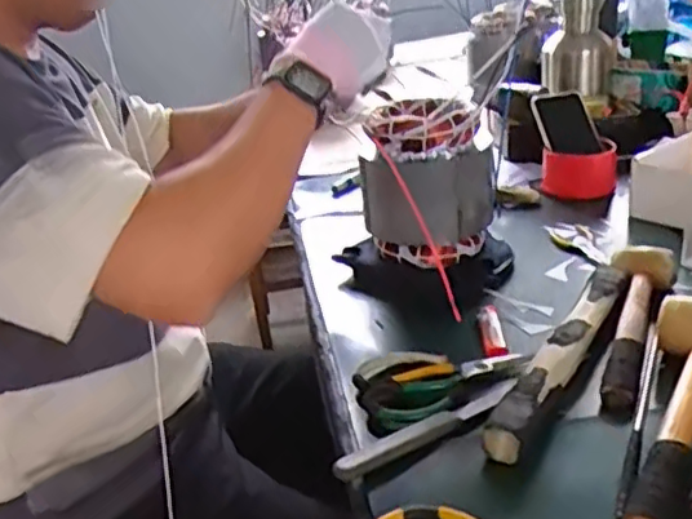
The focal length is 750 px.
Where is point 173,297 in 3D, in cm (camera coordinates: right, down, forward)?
(-14.4, 3.2, 62.2)

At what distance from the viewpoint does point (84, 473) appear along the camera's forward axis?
30.27 inches

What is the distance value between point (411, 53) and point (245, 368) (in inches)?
48.63

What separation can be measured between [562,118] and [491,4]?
2.127 ft

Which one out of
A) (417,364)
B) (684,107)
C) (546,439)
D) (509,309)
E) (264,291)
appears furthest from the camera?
(264,291)

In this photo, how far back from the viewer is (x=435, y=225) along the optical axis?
0.875 m

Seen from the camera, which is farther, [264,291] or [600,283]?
[264,291]

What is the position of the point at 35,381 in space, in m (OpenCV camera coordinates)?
(-0.301, 0.118, 0.713)

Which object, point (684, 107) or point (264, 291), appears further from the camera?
point (264, 291)

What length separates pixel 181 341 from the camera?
2.874ft

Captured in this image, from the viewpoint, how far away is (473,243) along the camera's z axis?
2.981 feet

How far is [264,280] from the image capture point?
7.210ft

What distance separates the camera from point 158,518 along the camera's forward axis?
0.790 metres

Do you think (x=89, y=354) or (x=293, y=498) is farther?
(x=293, y=498)

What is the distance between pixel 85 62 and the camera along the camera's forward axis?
2.773ft

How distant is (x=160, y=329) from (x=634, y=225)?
2.046ft

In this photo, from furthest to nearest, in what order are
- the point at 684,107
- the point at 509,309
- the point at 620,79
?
1. the point at 620,79
2. the point at 684,107
3. the point at 509,309

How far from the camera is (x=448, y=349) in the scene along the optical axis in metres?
0.876

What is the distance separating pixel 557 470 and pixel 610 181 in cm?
60.6

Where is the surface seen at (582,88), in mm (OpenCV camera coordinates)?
(421, -305, 1357)

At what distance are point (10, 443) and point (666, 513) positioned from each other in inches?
23.17

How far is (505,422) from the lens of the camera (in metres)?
0.590

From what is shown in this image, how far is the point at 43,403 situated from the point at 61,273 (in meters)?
0.222
